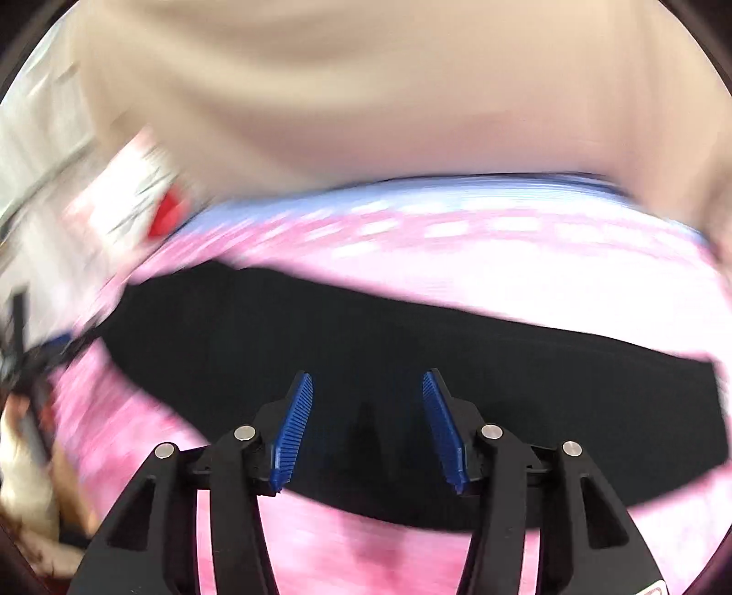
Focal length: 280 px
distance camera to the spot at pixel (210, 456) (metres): 0.064
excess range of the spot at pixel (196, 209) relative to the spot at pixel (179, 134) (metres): 0.246
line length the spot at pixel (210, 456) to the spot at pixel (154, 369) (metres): 0.286
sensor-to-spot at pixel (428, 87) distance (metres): 0.280
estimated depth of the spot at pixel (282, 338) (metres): 0.249
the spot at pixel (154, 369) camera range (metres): 0.260
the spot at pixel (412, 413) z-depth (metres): 0.174
